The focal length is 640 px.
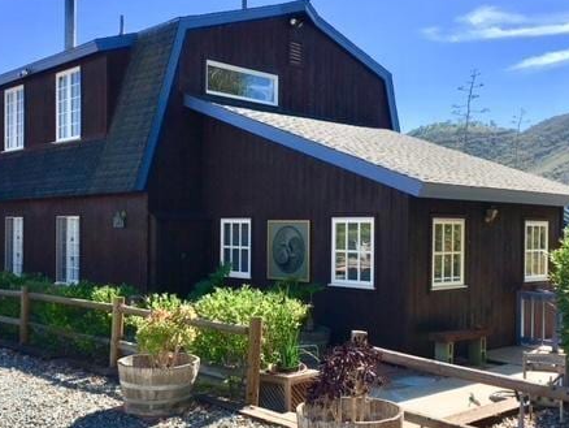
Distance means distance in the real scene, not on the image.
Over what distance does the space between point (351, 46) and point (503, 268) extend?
675 cm

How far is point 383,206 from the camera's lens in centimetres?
893

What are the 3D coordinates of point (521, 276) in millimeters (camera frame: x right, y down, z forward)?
(4021, 1057, 10780)

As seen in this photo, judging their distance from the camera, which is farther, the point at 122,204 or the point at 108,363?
the point at 122,204

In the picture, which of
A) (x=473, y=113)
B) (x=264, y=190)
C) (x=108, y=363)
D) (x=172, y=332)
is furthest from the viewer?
(x=473, y=113)

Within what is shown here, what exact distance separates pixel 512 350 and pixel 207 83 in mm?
7256

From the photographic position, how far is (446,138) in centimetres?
7480

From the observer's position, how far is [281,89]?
13.6 metres

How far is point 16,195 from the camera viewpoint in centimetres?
1477

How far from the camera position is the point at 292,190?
33.6 ft

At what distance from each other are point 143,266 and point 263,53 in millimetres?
4998

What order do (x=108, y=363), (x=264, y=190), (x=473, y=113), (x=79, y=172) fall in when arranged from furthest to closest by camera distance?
(x=473, y=113) > (x=79, y=172) > (x=264, y=190) > (x=108, y=363)

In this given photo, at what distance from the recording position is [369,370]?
4458mm

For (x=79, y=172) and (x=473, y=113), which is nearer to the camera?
(x=79, y=172)

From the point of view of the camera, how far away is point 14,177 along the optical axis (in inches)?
594

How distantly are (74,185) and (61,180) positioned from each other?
25.4 inches

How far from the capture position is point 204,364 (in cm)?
693

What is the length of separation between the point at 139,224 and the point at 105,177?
1234 millimetres

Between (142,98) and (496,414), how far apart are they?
857cm

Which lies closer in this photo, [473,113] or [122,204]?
[122,204]

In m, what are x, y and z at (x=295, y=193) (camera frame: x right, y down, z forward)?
(0.18, -0.33, 10.20)

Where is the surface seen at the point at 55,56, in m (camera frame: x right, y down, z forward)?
(-4.71, -3.23, 13.32)

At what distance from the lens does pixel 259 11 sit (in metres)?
12.8
